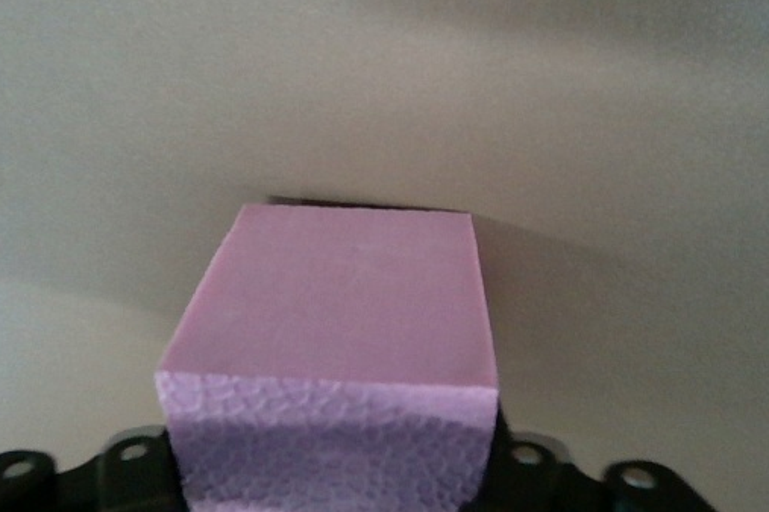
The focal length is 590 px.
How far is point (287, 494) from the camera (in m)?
0.114
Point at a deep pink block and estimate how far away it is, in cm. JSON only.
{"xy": [328, 388], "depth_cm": 10.1}
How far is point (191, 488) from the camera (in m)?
0.115
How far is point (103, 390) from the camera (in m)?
0.209
